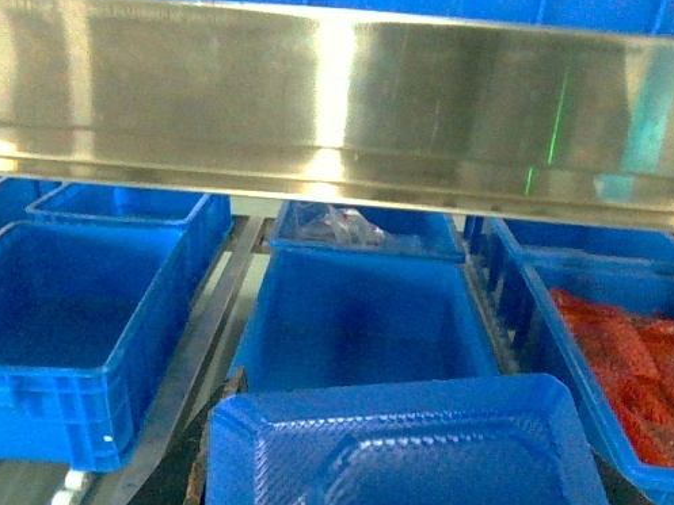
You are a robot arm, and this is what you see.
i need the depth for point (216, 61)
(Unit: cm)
approx. 27.5 centimetres
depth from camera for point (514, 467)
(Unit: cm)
approx. 6.2 centimetres
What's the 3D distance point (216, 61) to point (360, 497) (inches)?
approx. 10.1 inches
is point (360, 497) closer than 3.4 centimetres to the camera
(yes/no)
no
